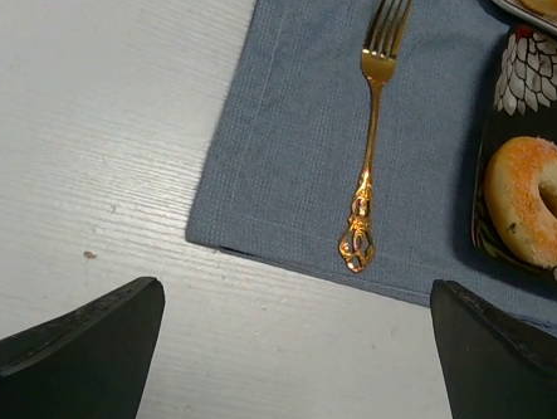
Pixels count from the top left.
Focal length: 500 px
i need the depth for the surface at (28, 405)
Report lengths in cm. roughly 8.6 cm
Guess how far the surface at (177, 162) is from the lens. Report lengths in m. roughly 0.308 m
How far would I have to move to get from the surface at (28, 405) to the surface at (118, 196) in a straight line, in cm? roughly 21.9 cm
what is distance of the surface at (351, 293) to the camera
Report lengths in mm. roughly 326 mm
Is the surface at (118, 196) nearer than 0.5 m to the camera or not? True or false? true
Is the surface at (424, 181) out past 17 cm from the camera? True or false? true
